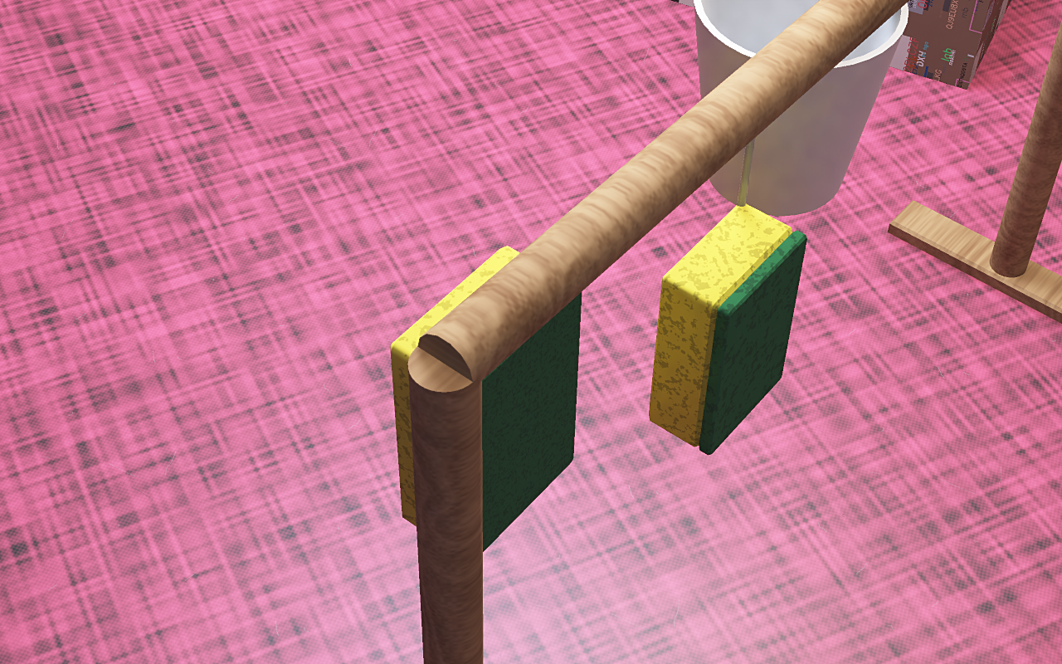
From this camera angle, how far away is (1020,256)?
1.101 meters

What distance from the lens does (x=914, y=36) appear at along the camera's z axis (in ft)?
4.098

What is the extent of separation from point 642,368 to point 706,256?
0.396 metres

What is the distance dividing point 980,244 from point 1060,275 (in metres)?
0.055

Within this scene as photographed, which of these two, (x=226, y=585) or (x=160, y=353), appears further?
(x=160, y=353)

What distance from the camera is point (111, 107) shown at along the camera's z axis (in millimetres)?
1231

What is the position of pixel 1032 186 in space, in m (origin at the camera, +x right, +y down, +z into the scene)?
(0.307, -0.089, 1.057)

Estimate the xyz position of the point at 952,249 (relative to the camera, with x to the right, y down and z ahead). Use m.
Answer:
(0.275, -0.054, 1.131)

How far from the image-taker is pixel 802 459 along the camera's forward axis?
102.5 centimetres

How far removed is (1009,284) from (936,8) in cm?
23.0

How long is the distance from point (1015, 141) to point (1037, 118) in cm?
20.2

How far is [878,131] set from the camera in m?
1.228

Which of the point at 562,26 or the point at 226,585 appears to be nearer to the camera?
the point at 226,585

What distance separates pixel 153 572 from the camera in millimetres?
963

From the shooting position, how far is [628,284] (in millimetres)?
1121

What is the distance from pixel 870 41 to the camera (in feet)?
2.452

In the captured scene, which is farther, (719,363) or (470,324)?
(719,363)
